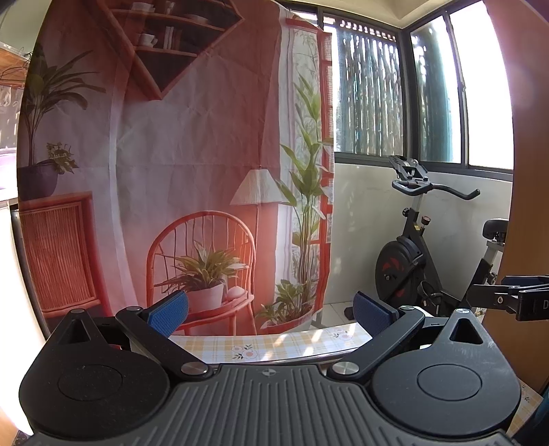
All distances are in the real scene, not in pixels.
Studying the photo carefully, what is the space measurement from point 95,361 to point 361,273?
1.84 meters

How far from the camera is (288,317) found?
114.9 cm

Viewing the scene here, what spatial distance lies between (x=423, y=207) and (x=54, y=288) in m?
1.87

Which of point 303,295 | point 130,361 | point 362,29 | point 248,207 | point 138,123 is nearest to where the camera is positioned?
point 130,361

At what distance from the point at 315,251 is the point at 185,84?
89.4cm

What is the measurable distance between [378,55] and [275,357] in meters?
2.18

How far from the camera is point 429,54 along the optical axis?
1.36 metres

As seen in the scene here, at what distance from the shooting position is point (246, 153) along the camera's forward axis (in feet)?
2.71

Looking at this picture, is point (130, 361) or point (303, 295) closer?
point (130, 361)

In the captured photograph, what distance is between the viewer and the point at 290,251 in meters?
1.08

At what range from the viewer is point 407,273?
128.6cm

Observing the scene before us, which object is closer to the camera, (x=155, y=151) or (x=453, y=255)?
(x=155, y=151)

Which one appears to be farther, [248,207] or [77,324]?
[248,207]

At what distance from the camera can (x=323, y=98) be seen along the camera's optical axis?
1.06m

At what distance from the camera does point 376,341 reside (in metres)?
0.07

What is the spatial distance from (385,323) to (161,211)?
67.4 centimetres

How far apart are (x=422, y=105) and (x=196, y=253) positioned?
196.3 centimetres

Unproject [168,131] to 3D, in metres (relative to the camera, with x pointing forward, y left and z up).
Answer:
(0.636, 0.278, 0.281)

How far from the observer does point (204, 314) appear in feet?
2.70

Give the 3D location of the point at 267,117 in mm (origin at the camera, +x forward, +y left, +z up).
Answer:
(862, 7, 413)

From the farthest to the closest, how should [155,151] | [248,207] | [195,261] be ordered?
1. [248,207]
2. [195,261]
3. [155,151]

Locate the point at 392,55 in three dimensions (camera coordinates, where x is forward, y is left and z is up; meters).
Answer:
(1.573, -1.015, 1.465)

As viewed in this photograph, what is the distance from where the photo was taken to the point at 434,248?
1403 millimetres
